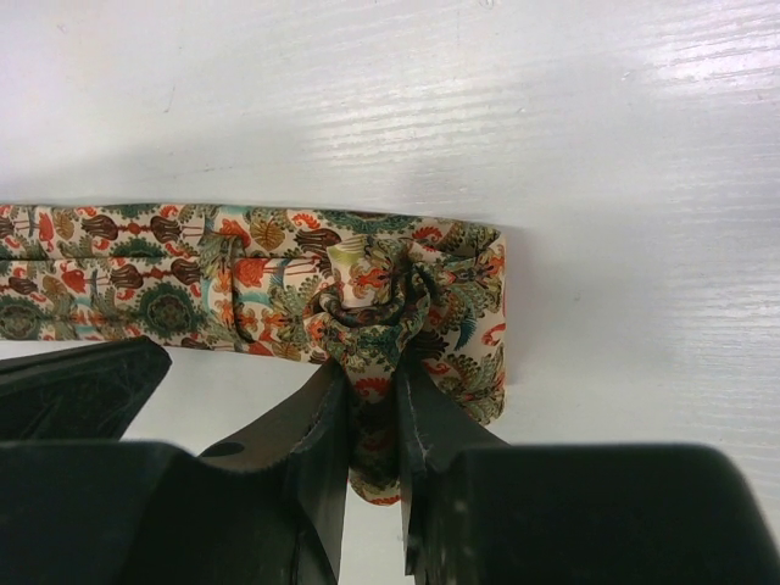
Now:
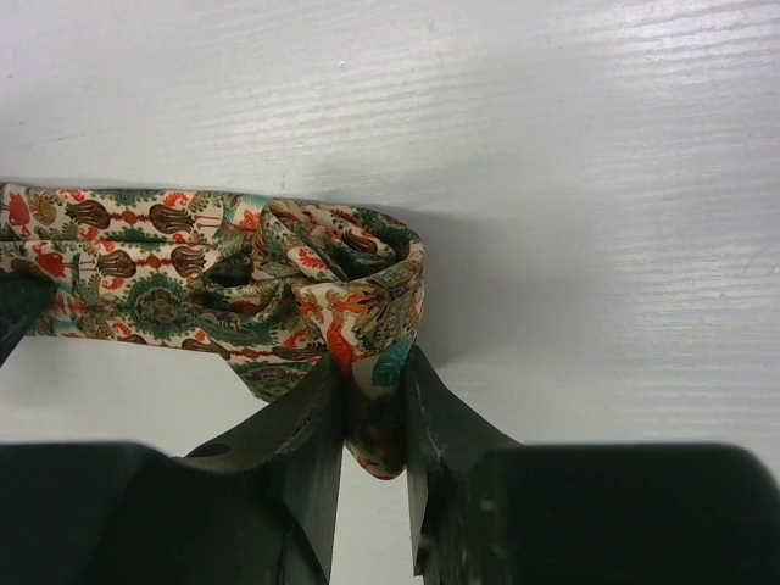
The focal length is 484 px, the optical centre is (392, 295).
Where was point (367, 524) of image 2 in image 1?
hidden
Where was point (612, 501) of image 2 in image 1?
on the gripper
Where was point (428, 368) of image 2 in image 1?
on the gripper
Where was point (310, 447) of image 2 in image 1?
on the gripper
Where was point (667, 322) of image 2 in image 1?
out of view
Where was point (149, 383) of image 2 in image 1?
hidden
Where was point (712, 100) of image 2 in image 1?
out of view
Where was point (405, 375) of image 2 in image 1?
on the gripper
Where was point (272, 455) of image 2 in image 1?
on the gripper
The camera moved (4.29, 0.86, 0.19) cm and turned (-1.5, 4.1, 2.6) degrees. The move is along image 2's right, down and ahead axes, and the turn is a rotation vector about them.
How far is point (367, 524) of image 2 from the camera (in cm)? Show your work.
Match in image 1: hidden, so can't triangulate
Depth ~ 20.8 cm
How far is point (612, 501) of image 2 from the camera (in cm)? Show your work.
Match in image 1: it moves with the camera, so can't triangulate
Depth ~ 3.1 cm
